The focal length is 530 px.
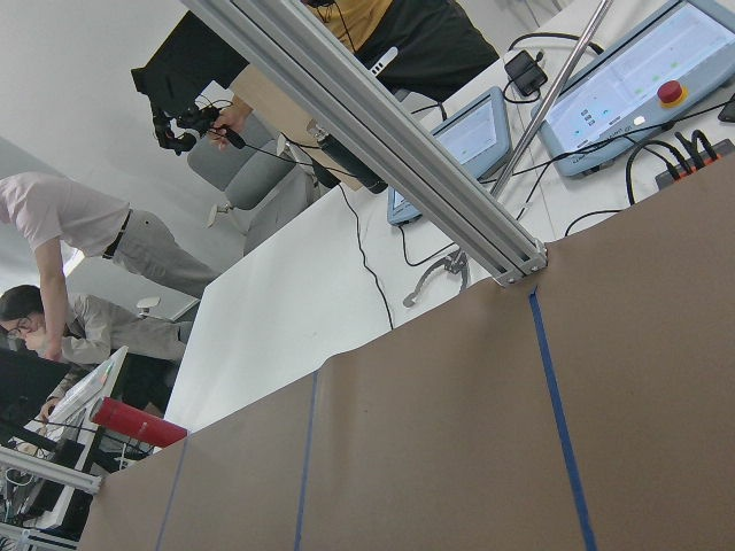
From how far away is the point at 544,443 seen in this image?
52.9 centimetres

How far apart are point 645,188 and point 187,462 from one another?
3.070 feet

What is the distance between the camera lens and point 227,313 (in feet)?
5.074

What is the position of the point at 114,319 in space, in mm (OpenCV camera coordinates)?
(-1178, 213, 2457)

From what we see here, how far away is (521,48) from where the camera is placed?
1116mm

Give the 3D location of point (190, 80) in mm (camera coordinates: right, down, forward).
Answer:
(-390, -421, 1157)

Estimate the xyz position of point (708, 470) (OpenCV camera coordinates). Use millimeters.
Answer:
(269, 156, 419)

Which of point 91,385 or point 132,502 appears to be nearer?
point 132,502

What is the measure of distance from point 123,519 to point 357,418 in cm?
69.1

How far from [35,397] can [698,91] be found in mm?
2175

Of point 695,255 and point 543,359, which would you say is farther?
point 543,359

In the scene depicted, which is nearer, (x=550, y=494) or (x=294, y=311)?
(x=550, y=494)

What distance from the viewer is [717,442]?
424 millimetres

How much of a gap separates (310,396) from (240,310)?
70.2cm

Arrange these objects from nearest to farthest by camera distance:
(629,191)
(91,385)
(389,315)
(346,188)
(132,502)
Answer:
(629,191) < (389,315) < (132,502) < (346,188) < (91,385)

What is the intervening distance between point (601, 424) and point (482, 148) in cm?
62.6

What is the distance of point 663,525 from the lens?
0.422 meters

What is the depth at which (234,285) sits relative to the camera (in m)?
1.627

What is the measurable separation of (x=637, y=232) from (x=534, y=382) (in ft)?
0.650

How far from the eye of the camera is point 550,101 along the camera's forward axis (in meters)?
0.891

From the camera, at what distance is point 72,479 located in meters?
1.241

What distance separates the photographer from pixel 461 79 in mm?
1508

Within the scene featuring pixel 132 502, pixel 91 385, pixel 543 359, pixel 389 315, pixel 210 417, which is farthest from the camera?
pixel 91 385
